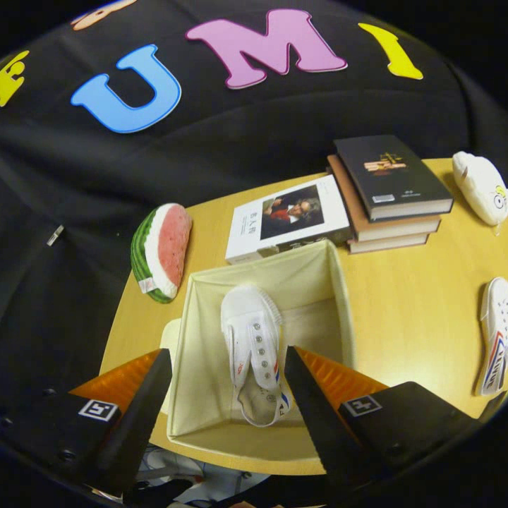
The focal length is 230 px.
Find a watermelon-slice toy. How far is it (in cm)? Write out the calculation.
Pixel: (162, 250)
Edges: (131, 246), (185, 256)
Size in the image = sqrt((185 - 131)**2 + (256 - 246)**2) = 55 px
Actual size ~ 14.3 cm
Depth = focal length * actual size / size in the image = 230 * 14.3 / 55 = 59.8 cm
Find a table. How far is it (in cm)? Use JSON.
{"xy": [413, 303], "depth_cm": 29.9}
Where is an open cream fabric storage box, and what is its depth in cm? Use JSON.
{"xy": [345, 310], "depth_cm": 20.8}
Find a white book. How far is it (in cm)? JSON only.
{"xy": [286, 219], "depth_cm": 45.9}
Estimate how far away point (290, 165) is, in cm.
68.4
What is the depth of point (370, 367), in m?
0.28
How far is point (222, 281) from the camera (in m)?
0.33
